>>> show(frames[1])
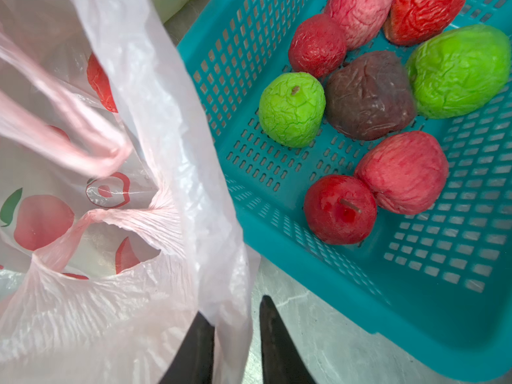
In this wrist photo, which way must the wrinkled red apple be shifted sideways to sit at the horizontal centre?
left

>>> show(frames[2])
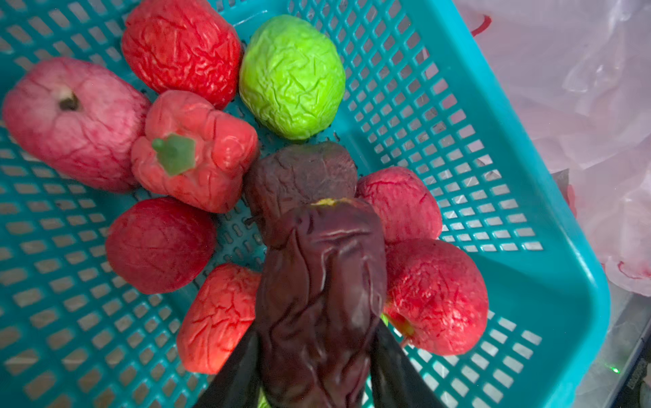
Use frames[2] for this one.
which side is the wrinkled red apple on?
left

